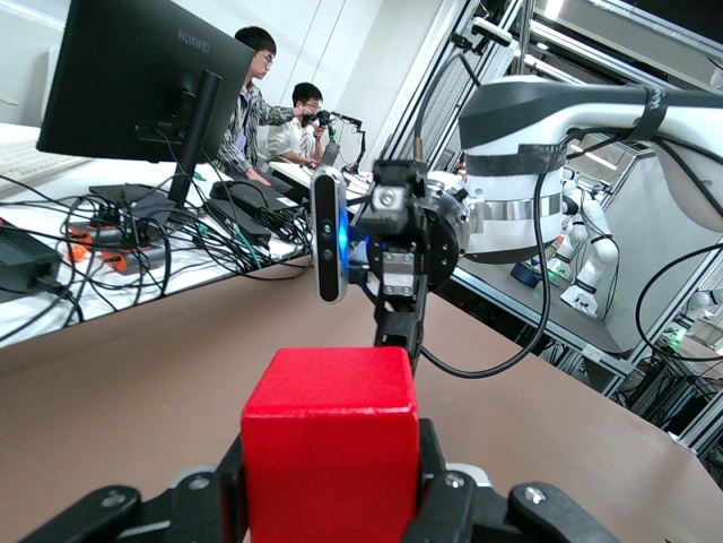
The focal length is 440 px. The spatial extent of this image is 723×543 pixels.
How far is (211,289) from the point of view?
2.696 feet

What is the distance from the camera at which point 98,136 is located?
0.828 meters

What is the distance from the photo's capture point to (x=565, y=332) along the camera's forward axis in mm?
2069

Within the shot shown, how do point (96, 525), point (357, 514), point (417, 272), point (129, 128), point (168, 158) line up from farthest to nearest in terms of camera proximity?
point (168, 158), point (129, 128), point (417, 272), point (357, 514), point (96, 525)

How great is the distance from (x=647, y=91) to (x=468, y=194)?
0.672 feet

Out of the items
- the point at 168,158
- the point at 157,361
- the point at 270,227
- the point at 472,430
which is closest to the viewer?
the point at 157,361

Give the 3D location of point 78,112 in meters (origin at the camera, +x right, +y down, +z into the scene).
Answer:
(-0.504, -0.288, 0.763)

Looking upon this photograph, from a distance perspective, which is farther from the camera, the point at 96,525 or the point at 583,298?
the point at 583,298

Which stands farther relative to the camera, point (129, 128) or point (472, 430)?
point (129, 128)

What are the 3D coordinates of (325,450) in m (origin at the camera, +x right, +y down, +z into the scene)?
(-0.010, 0.046, 0.115)

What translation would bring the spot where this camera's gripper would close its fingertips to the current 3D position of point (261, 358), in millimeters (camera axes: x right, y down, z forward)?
(-155, 68, 533)

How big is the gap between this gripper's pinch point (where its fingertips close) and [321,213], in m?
0.217

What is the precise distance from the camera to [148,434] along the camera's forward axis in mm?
473

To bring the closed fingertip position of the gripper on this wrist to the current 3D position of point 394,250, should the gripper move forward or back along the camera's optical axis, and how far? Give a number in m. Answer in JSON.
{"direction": "forward", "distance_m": 0.236}

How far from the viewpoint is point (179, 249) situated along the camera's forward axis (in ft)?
2.878

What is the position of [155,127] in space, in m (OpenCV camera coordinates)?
(-0.455, -0.324, 0.944)

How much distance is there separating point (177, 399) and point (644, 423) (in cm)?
134.7

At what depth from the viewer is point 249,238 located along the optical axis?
1.094 m

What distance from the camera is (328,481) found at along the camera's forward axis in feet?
0.381

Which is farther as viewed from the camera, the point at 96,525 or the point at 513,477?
the point at 513,477

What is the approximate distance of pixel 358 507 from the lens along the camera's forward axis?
0.385 ft

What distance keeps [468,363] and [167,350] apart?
713mm

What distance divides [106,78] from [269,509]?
89.2cm

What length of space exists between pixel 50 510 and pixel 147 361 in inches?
8.93

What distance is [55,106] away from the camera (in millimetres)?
721

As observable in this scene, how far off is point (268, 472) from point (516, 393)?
1.035 m

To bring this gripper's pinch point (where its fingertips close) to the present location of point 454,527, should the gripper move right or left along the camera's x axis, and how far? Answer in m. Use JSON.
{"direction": "right", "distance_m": 0.029}
